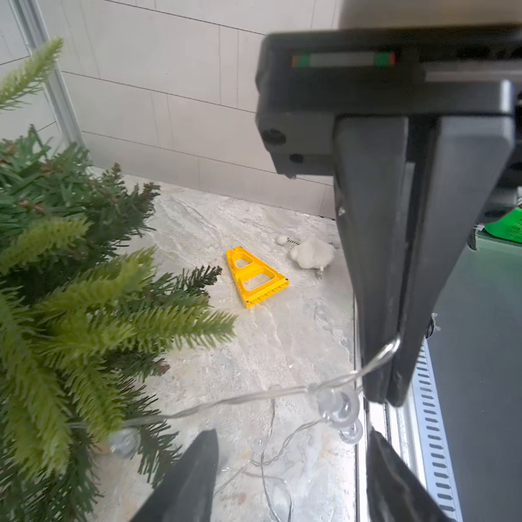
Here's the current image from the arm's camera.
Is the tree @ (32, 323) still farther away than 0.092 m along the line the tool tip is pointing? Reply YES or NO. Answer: NO
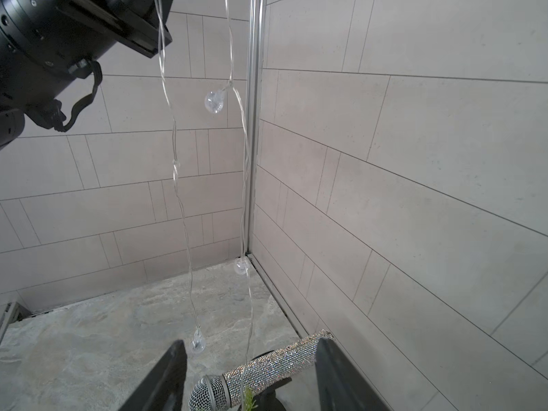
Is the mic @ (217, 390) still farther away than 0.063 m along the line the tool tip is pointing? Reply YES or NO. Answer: YES
